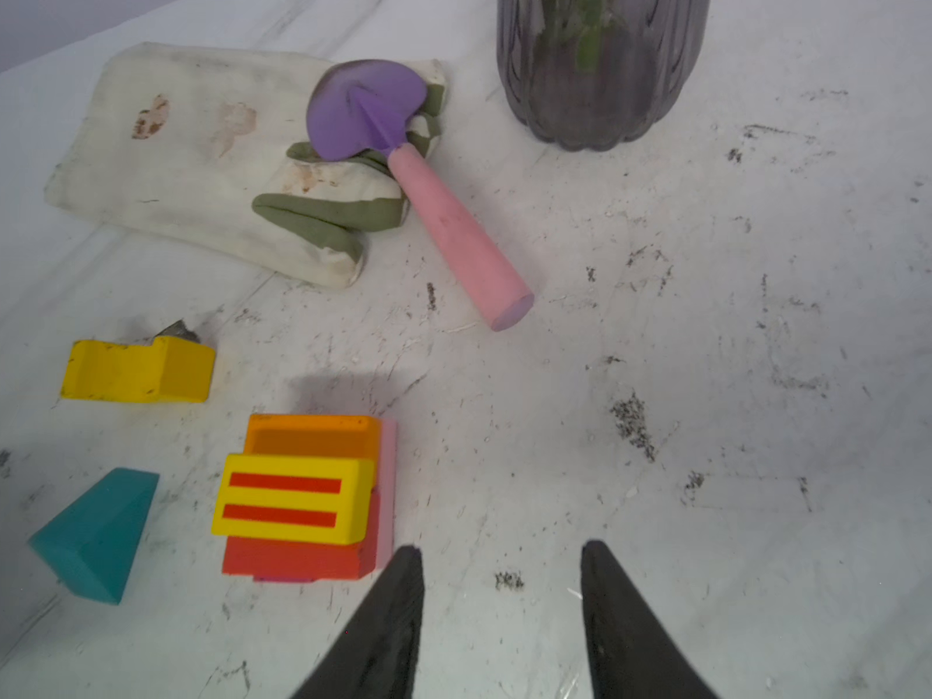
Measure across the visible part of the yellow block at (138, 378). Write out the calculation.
Real size ≈ 2.9 cm
Edges: (138, 345), (138, 402)
Size in pixels = 402 − 345 = 57 px
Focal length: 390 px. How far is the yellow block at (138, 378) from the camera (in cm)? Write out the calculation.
Distance from the camera = focal length × real size ÷ size in pixels = 390 × 2.9 ÷ 57 = 19.8 cm
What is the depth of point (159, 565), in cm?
19.7
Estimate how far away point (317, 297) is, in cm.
22.2
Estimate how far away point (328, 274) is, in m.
0.212
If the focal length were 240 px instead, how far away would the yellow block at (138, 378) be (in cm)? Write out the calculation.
Distance from the camera = focal length × real size ÷ size in pixels = 240 × 2.9 ÷ 57 = 12.2 cm
